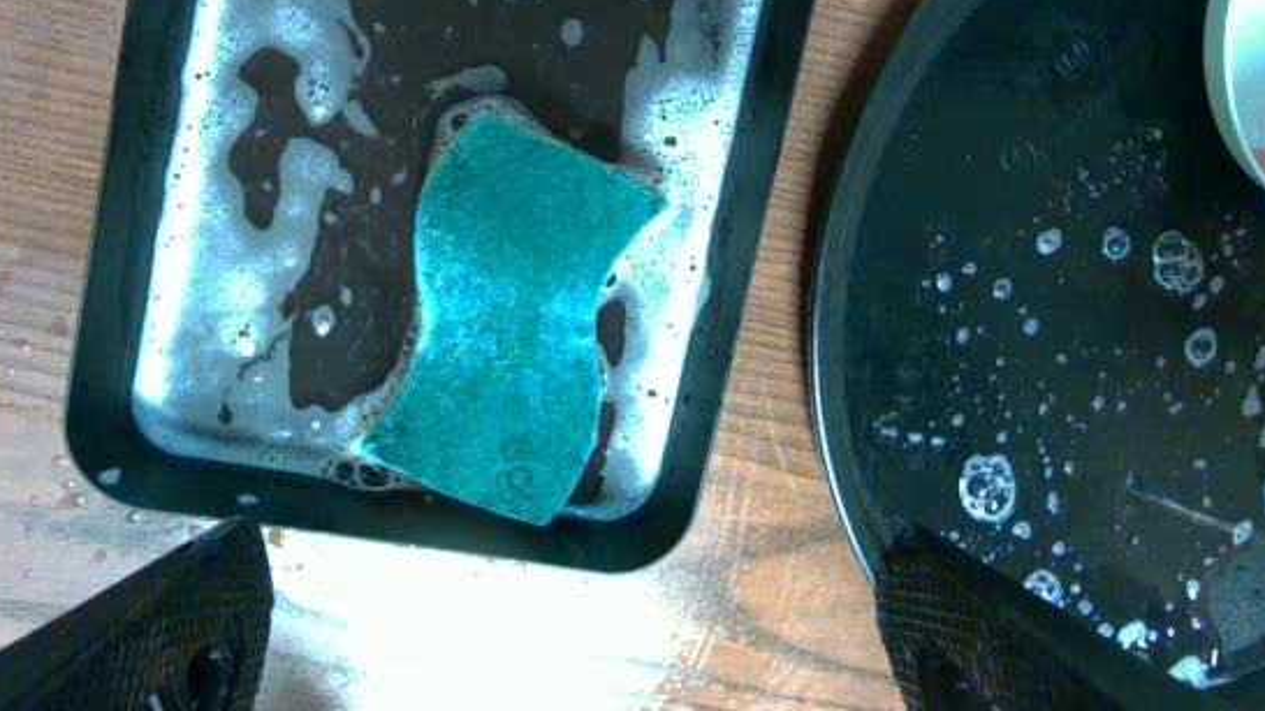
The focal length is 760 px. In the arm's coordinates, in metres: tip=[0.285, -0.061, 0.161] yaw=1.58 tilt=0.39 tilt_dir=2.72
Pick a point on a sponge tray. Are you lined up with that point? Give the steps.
Sponge tray: at (103, 376)
Where the gripper would land: (498, 357)
Error right in the picture ≈ -0.119 m
Error up in the picture ≈ -0.006 m
Picture right, in the arm's axes = (cos(yaw), sin(yaw)) = (cos(1.58), sin(1.58)) = (-0.009, 1.000)
Picture up, in the arm's axes = (-sin(yaw), cos(yaw)) = (-1.000, -0.009)
Move = error right · picture right + error up · picture up = -0.119 · (-0.009, 1.000) + (-0.006) · (-1.000, -0.009) = (0.007, -0.119) m
New position = tip + move = (0.285, -0.061) + (0.007, -0.119) = (0.292, -0.180) m
Distance to move = √(0.007² + (-0.119)²) = 0.119 m
Lined up (within 0.02 m)? 0.119 ≥ 0.02, so no
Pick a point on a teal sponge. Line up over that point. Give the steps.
Teal sponge: at (513, 318)
Where the gripper would land: (498, 357)
Error right in the picture ≈ 0.004 m
Error up in the picture ≈ 0.012 m
Picture right, in the arm's axes = (cos(yaw), sin(yaw)) = (cos(1.58), sin(1.58)) = (-0.009, 1.000)
Picture up, in the arm's axes = (-sin(yaw), cos(yaw)) = (-1.000, -0.009)
Move = error right · picture right + error up · picture up = 0.004 · (-0.009, 1.000) + 0.012 · (-1.000, -0.009) = (-0.012, 0.004) m
New position = tip + move = (0.285, -0.061) + (-0.012, 0.004) = (0.273, -0.057) m
Distance to move = √((-0.012)² + 0.004²) = 0.013 m
Lined up before the move (within 0.02 m)? 0.013 < 0.02, so yes
